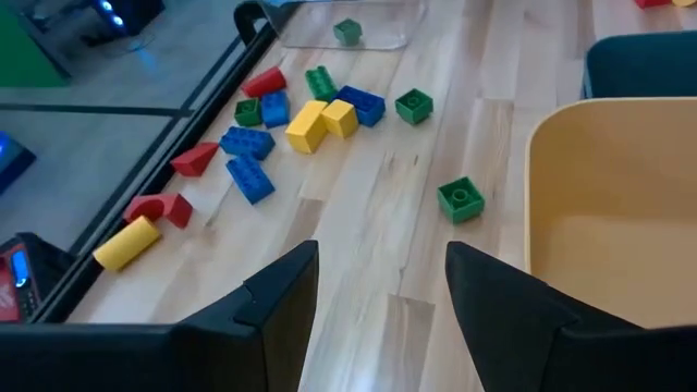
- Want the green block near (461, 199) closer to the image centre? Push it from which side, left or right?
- right
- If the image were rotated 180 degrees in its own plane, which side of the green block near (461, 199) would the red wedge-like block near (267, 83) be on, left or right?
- right
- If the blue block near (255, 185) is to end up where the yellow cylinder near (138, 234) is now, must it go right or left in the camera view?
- left
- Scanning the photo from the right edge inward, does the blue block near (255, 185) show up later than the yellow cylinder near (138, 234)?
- no
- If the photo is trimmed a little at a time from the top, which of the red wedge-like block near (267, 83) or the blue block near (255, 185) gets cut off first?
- the red wedge-like block
